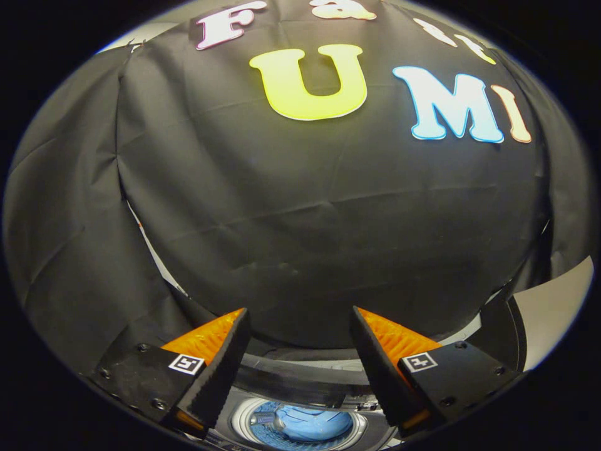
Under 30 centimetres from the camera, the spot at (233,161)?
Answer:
no
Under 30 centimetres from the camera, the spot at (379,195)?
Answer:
no
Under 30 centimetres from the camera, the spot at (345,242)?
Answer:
no
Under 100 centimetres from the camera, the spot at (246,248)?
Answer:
yes
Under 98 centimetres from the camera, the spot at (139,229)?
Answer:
yes
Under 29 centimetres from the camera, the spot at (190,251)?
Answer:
no
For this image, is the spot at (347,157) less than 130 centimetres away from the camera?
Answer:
yes
